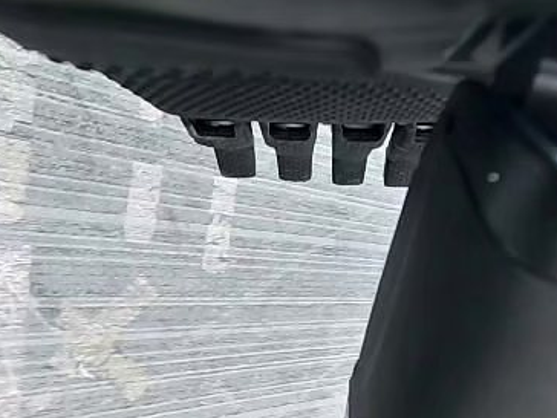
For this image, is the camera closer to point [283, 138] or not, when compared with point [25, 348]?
Yes.
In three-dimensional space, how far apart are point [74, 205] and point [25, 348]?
Approx. 18.1 centimeters.
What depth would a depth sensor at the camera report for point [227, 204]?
Approx. 72.5 centimeters.
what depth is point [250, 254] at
Approx. 74.8 centimeters.
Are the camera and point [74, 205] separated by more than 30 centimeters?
Yes.
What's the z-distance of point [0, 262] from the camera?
Approx. 55.8 centimeters.
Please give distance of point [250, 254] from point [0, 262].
Approx. 33.0 centimeters.
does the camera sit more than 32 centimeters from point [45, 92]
Yes.
